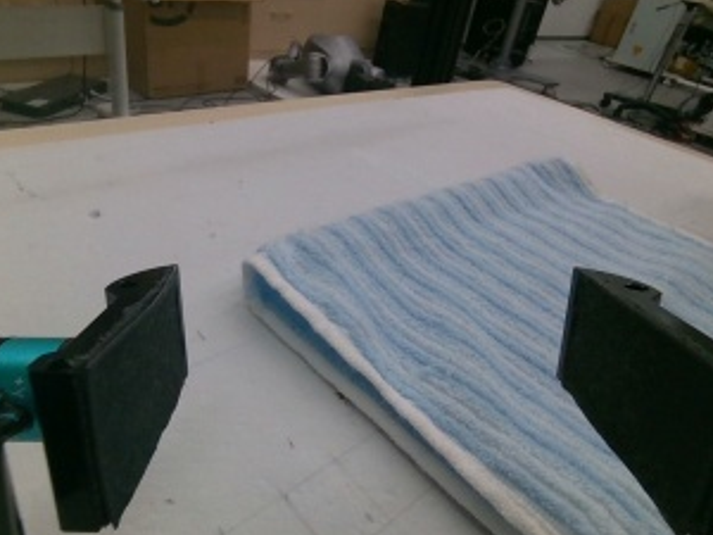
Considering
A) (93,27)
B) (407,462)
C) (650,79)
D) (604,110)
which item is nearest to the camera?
(407,462)

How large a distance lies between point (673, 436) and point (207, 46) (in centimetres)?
251.1

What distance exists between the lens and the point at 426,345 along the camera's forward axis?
209 mm

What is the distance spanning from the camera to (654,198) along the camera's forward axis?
0.397 m

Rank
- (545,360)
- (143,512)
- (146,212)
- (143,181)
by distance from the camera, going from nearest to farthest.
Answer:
1. (143,512)
2. (545,360)
3. (146,212)
4. (143,181)

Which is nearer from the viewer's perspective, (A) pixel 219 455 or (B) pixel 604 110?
(A) pixel 219 455

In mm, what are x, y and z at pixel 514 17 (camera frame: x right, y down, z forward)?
(1011, -1609, 3399)

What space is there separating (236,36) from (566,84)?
2372 mm

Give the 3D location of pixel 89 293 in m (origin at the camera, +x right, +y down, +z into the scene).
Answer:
(-0.106, 0.010, 0.197)

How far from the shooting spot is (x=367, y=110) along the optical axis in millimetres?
452

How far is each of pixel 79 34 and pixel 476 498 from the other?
1934 mm

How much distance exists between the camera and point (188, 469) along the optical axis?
0.475 ft

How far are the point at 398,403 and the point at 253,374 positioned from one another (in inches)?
2.01

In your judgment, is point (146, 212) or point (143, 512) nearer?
point (143, 512)

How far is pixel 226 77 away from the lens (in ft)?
7.895

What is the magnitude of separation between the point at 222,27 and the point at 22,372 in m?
2.503

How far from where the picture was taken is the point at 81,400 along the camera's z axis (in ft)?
0.204

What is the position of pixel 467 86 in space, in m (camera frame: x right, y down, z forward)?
(0.125, -0.206, 0.599)

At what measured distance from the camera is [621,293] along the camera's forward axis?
0.290ft

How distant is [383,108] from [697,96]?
12.156 ft

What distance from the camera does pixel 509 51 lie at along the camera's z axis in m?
3.570

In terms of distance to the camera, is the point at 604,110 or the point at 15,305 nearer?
the point at 15,305

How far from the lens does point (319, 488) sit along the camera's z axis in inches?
5.83
